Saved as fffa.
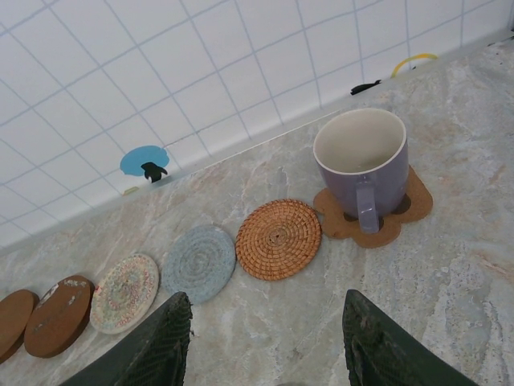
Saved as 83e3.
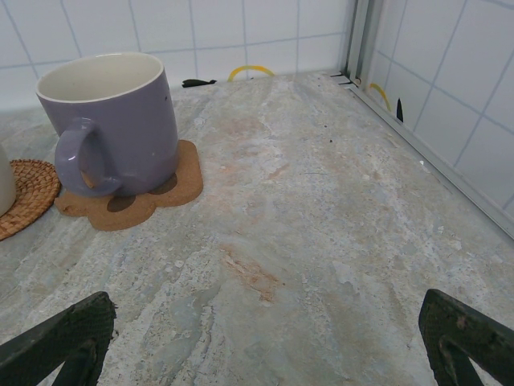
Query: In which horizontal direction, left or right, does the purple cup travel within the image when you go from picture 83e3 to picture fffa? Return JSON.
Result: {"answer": "right"}
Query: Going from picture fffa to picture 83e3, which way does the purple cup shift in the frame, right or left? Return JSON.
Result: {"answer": "left"}
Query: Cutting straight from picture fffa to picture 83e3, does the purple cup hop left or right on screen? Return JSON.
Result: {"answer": "left"}
